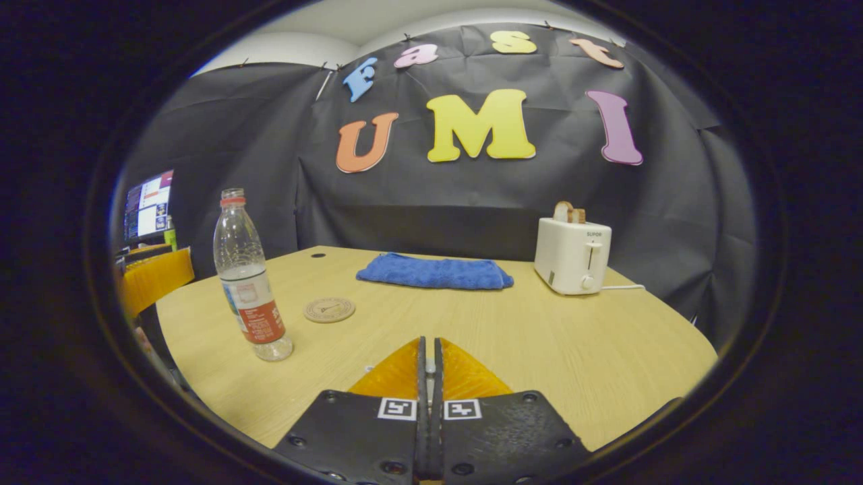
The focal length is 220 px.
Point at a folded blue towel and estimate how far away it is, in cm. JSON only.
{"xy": [435, 271], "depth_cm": 50.0}
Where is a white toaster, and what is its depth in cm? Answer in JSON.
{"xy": [572, 256], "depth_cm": 35.4}
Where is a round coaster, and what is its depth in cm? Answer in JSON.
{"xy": [329, 310], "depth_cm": 31.7}
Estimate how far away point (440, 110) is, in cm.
61.7
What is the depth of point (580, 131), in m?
0.42
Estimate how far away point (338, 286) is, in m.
0.43
